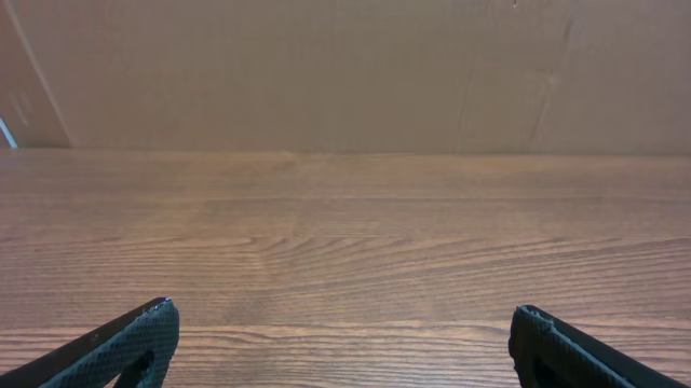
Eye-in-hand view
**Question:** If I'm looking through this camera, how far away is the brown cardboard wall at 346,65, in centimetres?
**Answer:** ~54.4 centimetres

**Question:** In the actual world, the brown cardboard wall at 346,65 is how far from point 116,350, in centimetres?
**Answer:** ~53.0 centimetres

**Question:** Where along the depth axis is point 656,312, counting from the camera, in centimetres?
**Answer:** ~32.5 centimetres

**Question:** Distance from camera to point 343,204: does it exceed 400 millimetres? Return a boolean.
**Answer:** true

